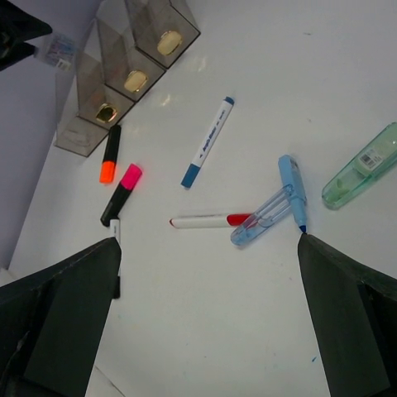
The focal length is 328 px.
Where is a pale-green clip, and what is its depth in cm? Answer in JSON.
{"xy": [376, 161], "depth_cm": 25.6}
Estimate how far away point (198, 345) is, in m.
0.337
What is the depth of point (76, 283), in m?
0.104
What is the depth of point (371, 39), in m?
0.300
